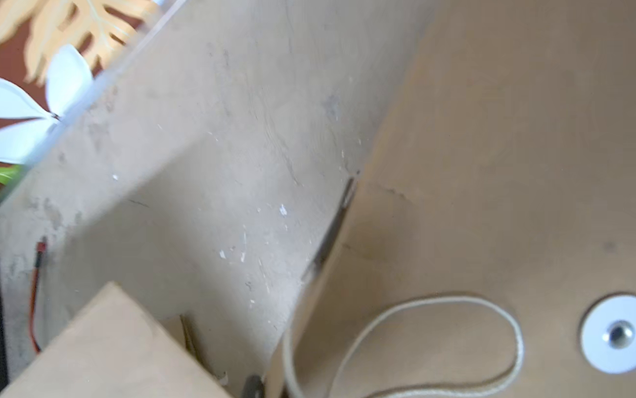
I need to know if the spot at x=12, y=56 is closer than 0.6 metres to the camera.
Yes.
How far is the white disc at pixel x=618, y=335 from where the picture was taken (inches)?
Close to 8.1 inches.
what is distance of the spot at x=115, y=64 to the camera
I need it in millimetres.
That's 359 millimetres.
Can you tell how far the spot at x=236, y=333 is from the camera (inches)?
The depth is 11.0 inches.
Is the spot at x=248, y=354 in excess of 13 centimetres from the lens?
Yes.
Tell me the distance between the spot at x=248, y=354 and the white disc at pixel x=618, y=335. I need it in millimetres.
Close to 236 millimetres.
